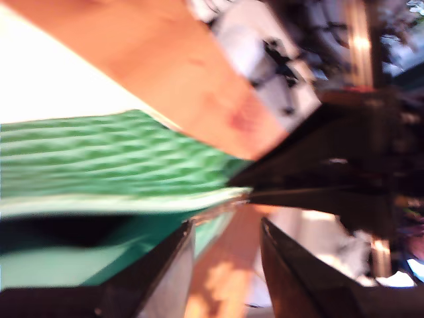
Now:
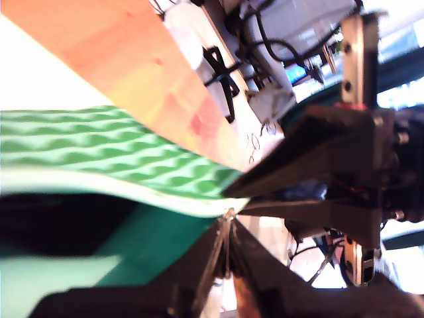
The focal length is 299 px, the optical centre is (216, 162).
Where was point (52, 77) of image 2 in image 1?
[34, 82]
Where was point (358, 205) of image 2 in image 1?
[354, 191]
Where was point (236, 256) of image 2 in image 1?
on the gripper
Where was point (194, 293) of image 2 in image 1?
on the gripper
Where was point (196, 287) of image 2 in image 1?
on the gripper
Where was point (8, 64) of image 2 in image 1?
out of view
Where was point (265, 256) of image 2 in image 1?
on the gripper
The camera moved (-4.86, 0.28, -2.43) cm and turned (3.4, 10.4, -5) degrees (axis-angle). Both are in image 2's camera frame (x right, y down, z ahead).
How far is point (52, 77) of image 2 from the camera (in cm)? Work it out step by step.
In image 1: (34, 82)
Lens distortion: small
With the camera's turn undone = (34, 82) rotated by (-3.4, -10.4, 5) degrees = (-38, 71)
Shift in x = -38 - 52 = -90 px
Pixels from centre = -38 - 216 = -254 px
Depth = (focal length · move right - pixels from centre · move ahead) / shift = (299 · (-4.86) - (-254) · (-2.43)) / (-90) = (-1453.14 - 617.22) / (-90) = -2070.36 / (-90) = 23.0 cm
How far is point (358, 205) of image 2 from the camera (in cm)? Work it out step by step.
In image 1: (354, 191)
Lens distortion: small
With the camera's turn undone = (354, 191) rotated by (-3.4, -10.4, 5) degrees = (290, 216)
Shift in x = 290 - 358 = -68 px
Pixels from centre = 290 - 216 = 74 px
Depth = (focal length · move right - pixels from centre · move ahead) / shift = (299 · (-4.86) - 74 · (-2.43)) / (-68) = (-1453.14 - (-179.82)) / (-68) = -1273.32 / (-68) = 18.7 cm
